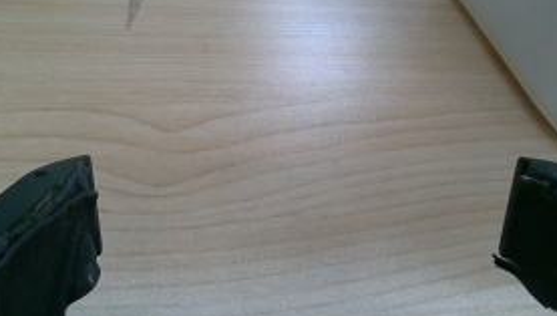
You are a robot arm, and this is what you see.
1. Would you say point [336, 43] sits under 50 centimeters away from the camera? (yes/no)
yes
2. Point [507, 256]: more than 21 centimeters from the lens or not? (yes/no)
no
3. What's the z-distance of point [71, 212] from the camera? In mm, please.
Approximately 76 millimeters.
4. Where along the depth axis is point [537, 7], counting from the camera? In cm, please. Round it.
It's roughly 19 centimeters from the lens.
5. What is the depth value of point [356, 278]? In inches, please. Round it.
Point [356, 278] sits about 5 inches away.
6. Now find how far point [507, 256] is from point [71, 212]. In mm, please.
Best guess: 87 millimeters.
